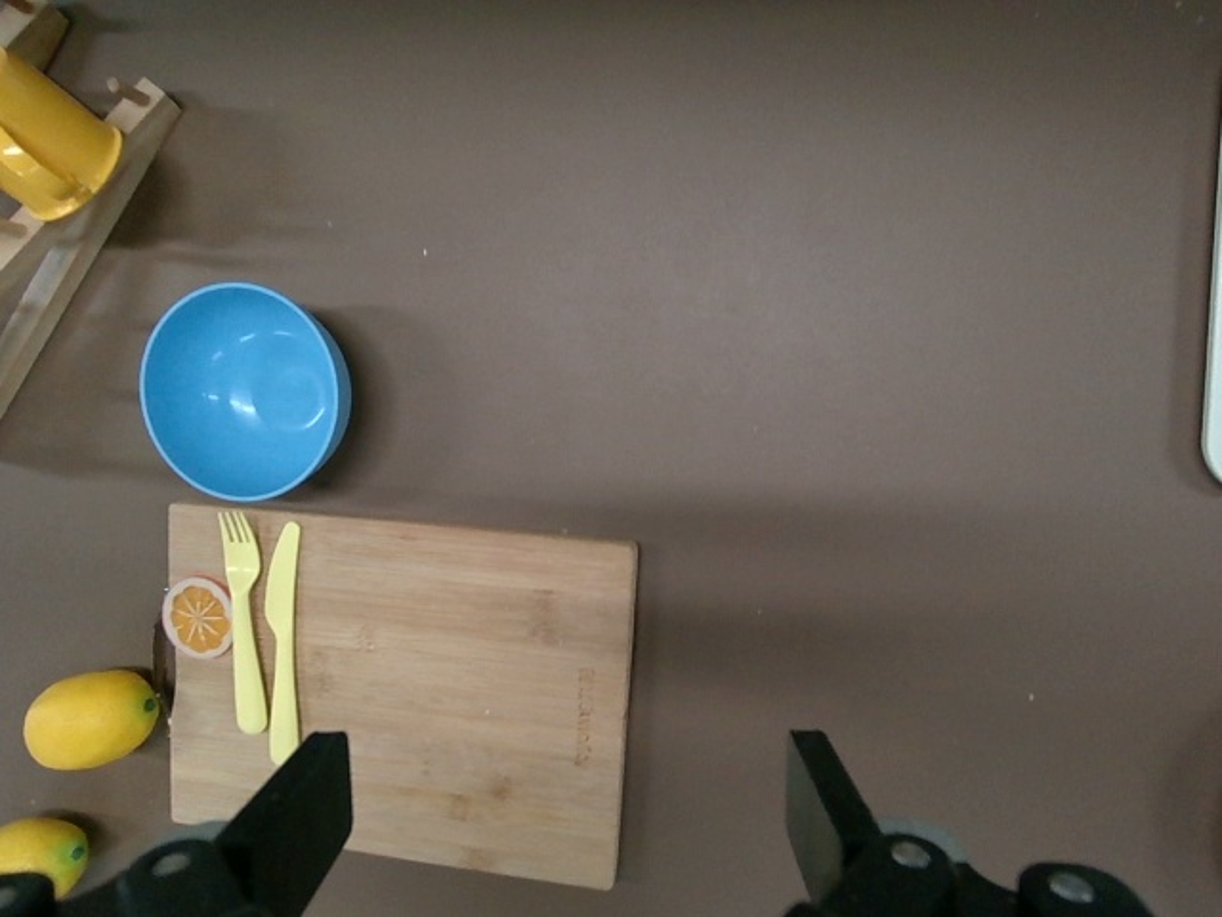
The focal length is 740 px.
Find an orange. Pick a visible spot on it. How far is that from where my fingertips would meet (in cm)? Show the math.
Where the fingertips would meet: pixel (570, 746), depth ≈ 16.4 cm
Orange: pixel (197, 616), depth ≈ 51.3 cm
Forward = object depth − fingertip depth = 51.3 − 16.4 = 34.9 cm
Right of the fingertips ≈ -28.3 cm
Down from the fingertips ≈ 4.2 cm
Total distance = √(forward² + right² + down²) = √(34.9² + (-28.3)² + 4.2²) = 45.1 cm
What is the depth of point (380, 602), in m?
0.496
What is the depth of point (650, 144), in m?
0.458
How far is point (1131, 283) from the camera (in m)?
0.427
